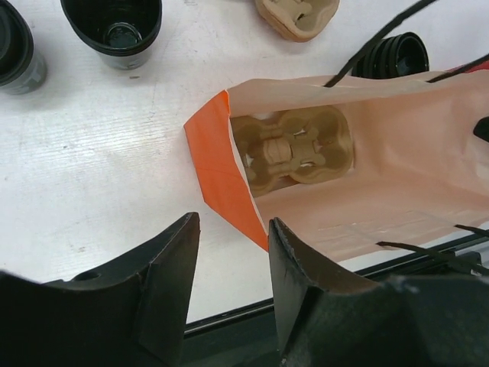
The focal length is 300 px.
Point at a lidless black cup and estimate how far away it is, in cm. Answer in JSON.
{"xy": [121, 28], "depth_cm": 36.4}
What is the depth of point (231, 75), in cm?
42.6
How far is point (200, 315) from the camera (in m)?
0.43
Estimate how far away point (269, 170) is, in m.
0.40
